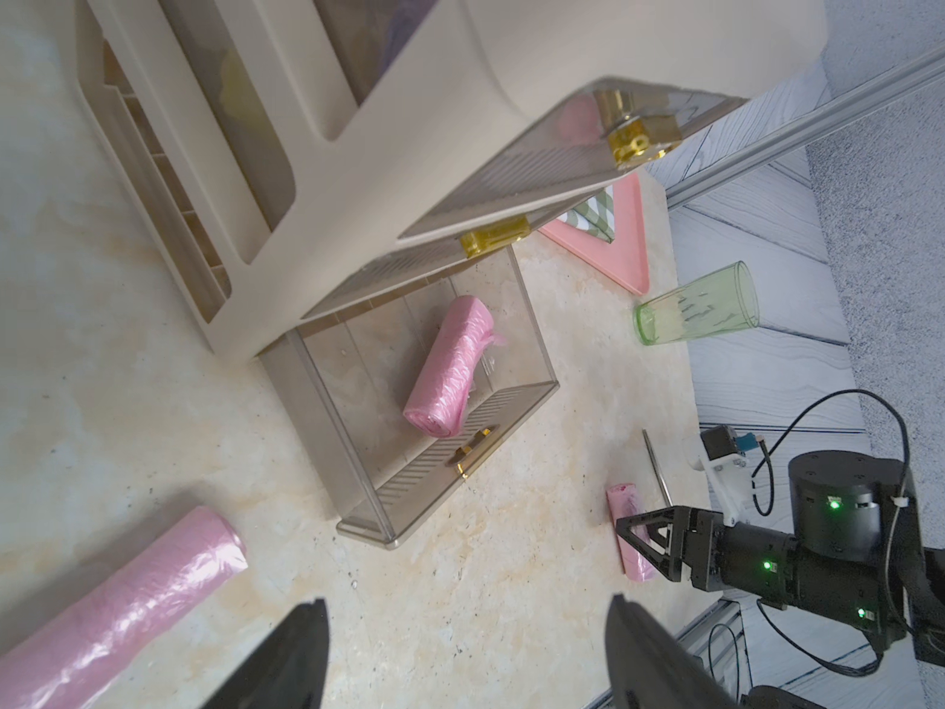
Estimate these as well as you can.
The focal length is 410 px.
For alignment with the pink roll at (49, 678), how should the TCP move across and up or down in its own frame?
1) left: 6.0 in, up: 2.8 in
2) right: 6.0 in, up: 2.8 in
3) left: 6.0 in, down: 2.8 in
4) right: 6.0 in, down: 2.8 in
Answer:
3)
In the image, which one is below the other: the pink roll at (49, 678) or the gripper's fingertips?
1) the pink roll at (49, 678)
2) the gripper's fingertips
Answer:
1)
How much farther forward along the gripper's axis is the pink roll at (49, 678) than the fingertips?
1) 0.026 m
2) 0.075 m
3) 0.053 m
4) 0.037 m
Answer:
1)
